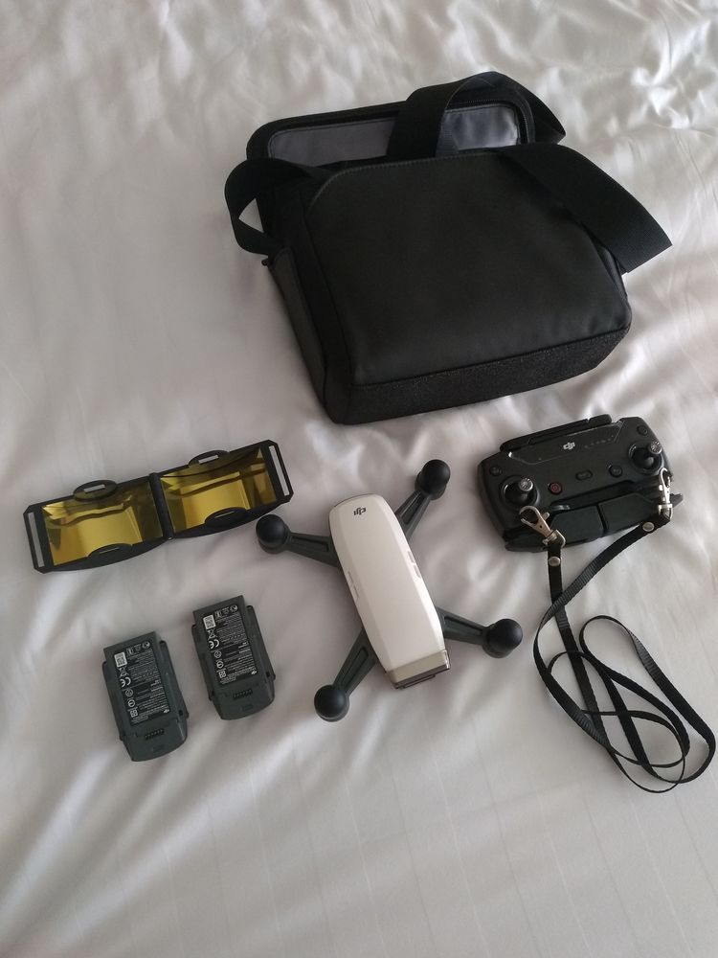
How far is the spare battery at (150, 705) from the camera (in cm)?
41.0
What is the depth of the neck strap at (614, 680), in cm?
43.0
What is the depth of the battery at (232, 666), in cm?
42.1
